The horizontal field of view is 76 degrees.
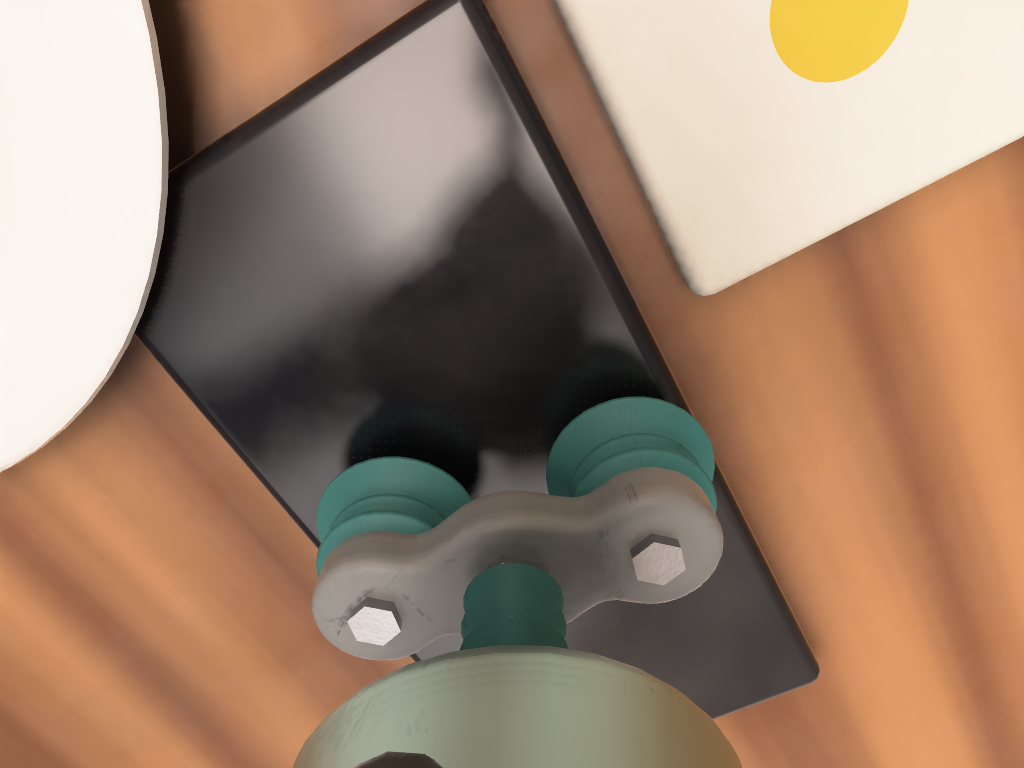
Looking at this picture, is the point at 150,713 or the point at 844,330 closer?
the point at 844,330

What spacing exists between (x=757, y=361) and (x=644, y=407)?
0.113ft

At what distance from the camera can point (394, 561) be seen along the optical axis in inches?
4.27

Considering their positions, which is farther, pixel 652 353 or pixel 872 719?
pixel 872 719

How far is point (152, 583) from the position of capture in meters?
0.16

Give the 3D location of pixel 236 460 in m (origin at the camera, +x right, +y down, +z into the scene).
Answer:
(-0.063, 0.017, 0.150)

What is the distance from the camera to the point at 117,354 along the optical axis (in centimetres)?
12.5

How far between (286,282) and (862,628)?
164mm

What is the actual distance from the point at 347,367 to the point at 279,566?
0.06 m

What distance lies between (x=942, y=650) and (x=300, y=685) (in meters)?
0.17

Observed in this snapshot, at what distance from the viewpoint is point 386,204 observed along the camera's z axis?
0.388ft

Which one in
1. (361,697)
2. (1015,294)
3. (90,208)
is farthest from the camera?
(1015,294)

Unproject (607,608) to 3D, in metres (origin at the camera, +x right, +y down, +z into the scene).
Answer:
(0.023, 0.054, 0.158)

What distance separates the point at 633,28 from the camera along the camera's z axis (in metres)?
0.11

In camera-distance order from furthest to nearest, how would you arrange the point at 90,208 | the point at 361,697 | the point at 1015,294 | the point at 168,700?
the point at 168,700
the point at 1015,294
the point at 90,208
the point at 361,697

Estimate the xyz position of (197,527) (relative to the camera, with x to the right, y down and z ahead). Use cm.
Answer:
(-7.5, 3.4, 15.7)

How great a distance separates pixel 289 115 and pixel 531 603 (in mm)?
89

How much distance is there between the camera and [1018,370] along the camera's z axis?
14.1 centimetres

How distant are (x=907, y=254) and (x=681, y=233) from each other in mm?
48

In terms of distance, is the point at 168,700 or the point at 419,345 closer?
the point at 419,345

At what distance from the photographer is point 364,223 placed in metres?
0.12

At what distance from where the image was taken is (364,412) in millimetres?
136

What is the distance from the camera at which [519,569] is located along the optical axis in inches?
4.02
